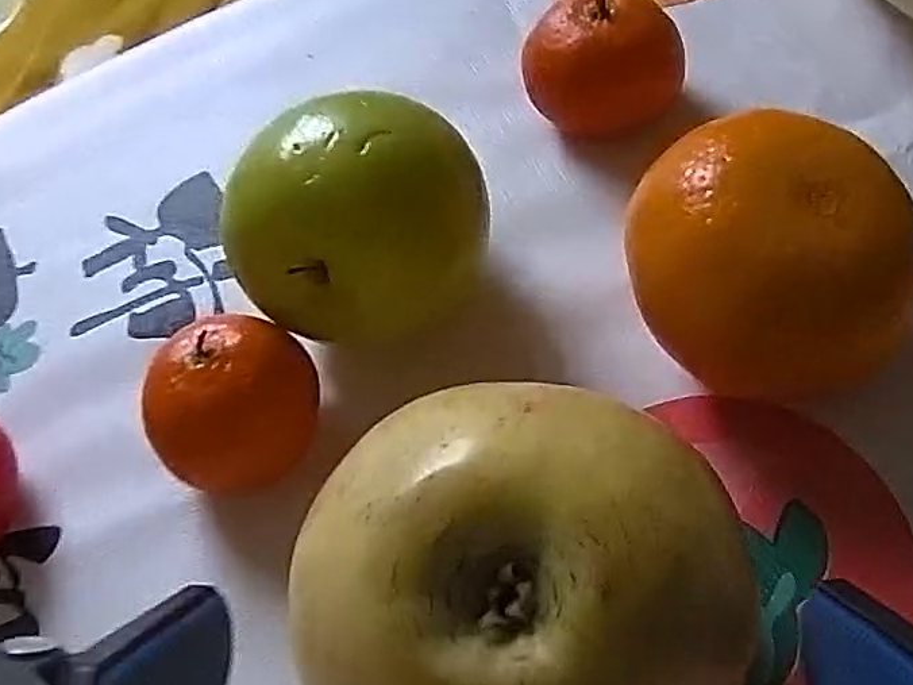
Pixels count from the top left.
### Knock the orange near <770, 234> into the round green apple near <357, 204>: which way does the round green apple go on camera, left or right?
(A) left (B) right
A

### Is pulling the round green apple to the right in the photo a way to move it away from the orange near <770, 234>?
(A) yes (B) no
B

